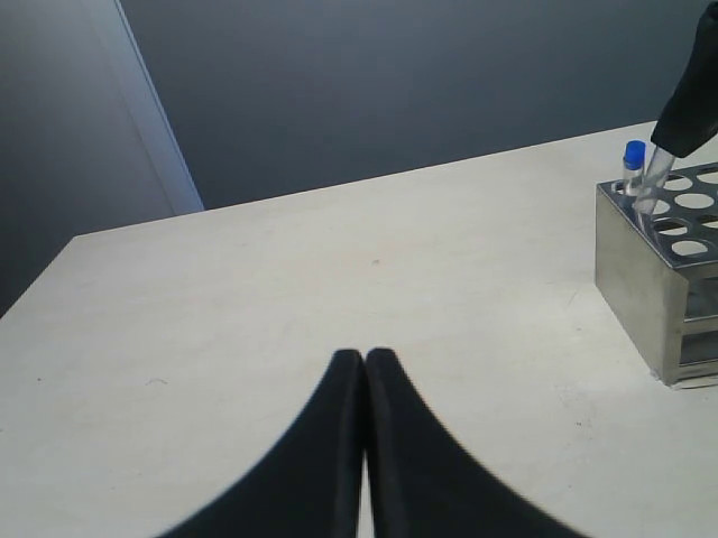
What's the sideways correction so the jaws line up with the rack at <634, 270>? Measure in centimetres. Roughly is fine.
right by 18 centimetres
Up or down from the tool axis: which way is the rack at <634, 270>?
down
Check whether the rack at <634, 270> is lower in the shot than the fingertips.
no
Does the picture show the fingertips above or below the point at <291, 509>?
above
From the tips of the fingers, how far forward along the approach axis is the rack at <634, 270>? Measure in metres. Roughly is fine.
0.23 metres
